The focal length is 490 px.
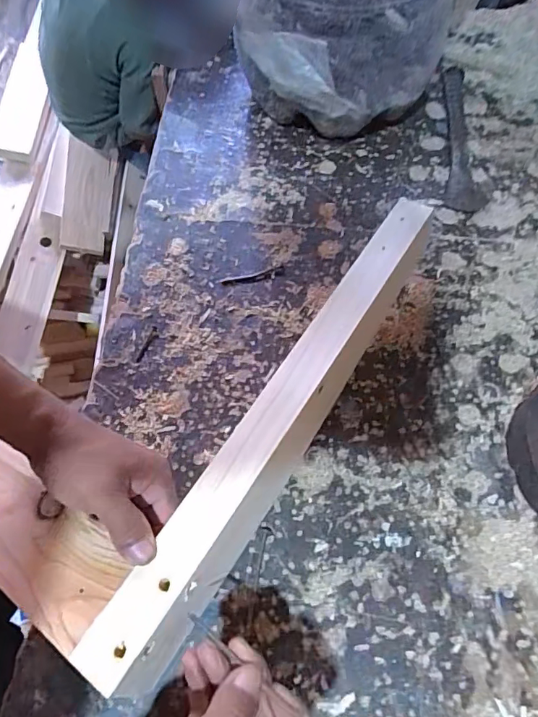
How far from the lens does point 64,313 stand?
1.17 m

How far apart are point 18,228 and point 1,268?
0.300ft

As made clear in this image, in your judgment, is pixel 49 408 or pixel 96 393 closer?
pixel 49 408

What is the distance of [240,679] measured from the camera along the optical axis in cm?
27.0

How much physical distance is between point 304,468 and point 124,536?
0.525ft

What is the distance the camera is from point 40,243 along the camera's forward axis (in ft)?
3.30

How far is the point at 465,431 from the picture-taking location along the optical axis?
0.43 metres

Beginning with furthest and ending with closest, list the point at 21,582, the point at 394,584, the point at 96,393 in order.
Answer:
the point at 96,393, the point at 394,584, the point at 21,582

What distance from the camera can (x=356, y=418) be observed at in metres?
0.44

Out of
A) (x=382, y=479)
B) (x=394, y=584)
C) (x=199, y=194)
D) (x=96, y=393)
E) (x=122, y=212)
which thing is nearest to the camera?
(x=394, y=584)

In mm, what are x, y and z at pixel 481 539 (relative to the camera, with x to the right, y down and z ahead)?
(169, 144, 386)

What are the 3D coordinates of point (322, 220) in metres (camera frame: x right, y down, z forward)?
(0.060, -0.153, 0.540)

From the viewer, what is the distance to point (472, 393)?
0.44 meters

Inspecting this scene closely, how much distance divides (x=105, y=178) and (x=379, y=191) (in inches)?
28.61

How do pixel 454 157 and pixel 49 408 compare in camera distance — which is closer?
pixel 49 408

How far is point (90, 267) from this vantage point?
1.22 m

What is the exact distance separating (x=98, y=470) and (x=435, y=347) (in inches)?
12.62

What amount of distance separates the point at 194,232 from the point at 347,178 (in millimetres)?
190

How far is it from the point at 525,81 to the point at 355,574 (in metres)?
0.64

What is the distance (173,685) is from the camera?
34.6 centimetres

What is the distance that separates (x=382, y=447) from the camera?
0.42 m

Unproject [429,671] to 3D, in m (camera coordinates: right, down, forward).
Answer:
(0.114, 0.223, 0.346)

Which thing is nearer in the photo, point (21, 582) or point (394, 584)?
point (21, 582)
